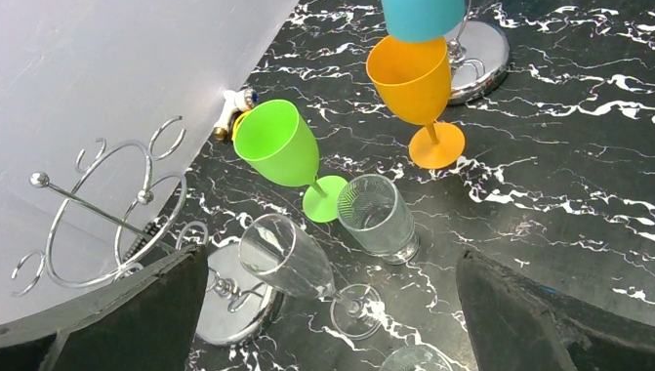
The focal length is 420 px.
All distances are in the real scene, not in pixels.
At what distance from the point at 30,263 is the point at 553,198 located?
27.38 inches

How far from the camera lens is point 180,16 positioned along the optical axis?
0.700 metres

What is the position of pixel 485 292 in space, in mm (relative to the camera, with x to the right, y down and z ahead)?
(46, 31, 119)

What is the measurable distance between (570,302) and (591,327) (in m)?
0.018

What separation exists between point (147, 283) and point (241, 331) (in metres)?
0.459

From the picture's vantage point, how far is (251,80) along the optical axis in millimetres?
819

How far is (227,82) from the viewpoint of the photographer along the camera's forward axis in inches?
31.59

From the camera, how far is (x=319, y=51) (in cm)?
77.7

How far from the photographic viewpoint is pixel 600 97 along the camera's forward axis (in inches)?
19.97

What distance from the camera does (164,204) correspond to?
2.439 ft

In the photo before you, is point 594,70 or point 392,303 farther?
point 594,70

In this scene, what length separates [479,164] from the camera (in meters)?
0.530

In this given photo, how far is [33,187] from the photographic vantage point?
581 millimetres

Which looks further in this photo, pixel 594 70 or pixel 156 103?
pixel 156 103

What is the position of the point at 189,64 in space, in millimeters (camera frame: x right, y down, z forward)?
(-234, -205, 733)

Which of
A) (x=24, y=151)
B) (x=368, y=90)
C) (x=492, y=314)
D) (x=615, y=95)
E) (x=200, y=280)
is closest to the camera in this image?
(x=492, y=314)

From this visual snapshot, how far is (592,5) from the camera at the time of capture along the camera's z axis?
58.0 cm

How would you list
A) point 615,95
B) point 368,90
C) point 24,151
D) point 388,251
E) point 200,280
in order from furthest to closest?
1. point 368,90
2. point 24,151
3. point 615,95
4. point 388,251
5. point 200,280

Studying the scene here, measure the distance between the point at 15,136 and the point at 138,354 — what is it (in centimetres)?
59.1

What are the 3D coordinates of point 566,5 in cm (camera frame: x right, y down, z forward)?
(34.0, -25.5, 59.7)

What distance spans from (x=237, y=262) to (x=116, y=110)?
0.301m

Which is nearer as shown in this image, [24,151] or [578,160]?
[578,160]

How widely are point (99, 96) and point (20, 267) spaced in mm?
264
